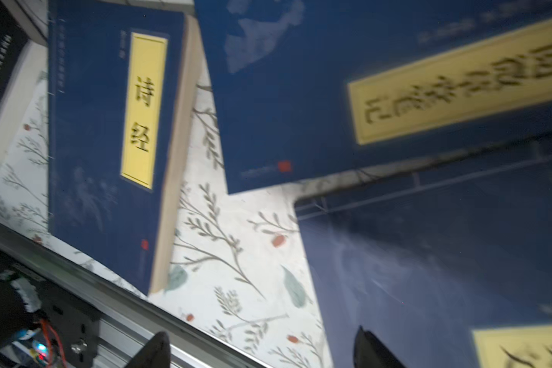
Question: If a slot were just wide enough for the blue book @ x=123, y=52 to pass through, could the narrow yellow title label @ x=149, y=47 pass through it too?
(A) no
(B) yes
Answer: B

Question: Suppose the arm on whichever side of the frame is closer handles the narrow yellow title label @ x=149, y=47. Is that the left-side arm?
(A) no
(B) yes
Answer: B

